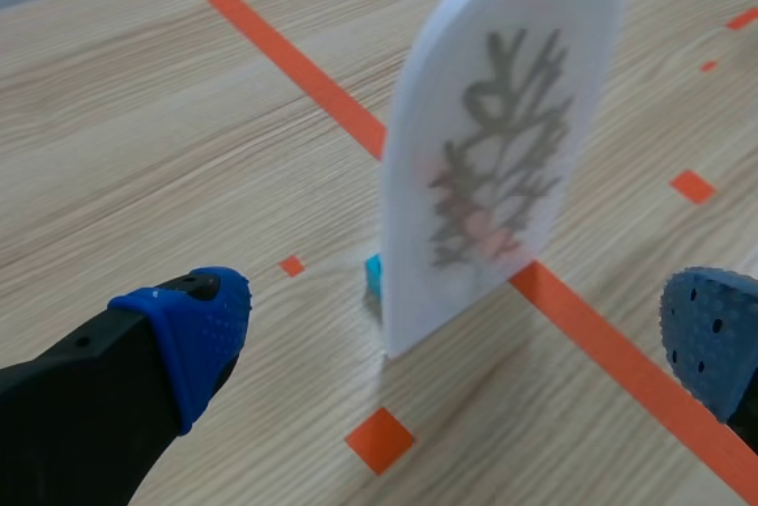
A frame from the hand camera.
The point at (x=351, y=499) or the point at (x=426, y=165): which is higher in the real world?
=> the point at (x=426, y=165)
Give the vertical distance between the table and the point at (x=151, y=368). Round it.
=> 12 centimetres
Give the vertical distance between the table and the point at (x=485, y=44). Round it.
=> 13 centimetres
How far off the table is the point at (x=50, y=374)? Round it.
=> 14 centimetres
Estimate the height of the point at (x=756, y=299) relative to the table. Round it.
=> 13 centimetres
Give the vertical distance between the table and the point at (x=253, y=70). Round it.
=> 0 centimetres
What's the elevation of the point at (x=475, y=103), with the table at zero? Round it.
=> 12 centimetres
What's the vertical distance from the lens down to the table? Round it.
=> 20 centimetres
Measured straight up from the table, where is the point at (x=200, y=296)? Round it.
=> 12 centimetres
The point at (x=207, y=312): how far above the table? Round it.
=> 12 centimetres
